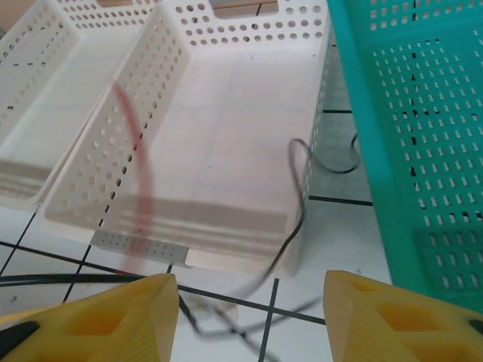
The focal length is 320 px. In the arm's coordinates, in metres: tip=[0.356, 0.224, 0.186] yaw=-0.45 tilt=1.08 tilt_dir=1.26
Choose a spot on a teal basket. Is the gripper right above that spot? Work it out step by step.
Teal basket: pixel (419, 35)
Going straight down, the gripper lands at: (315, 347)
Offset right in the image ≈ 0.156 m
Offset up in the image ≈ 0.292 m
Image right, in the arm's axes = (cos(yaw), sin(yaw)) = (cos(-0.45), sin(-0.45)) = (0.900, -0.435)
Image up, in the arm's axes = (-sin(yaw), cos(yaw)) = (0.435, 0.900)
Move = offset right × image right + offset up × image up = 0.156 × (0.900, -0.435) + 0.292 × (0.435, 0.900) = (0.267, 0.195) m
Goal = tip + move = (0.356, 0.224) + (0.267, 0.195) = (0.623, 0.419) m
Distance to move = √(0.267² + 0.195²) = 0.331 m
Lined up (within 0.02 m)? 0.331 ≥ 0.02, so no
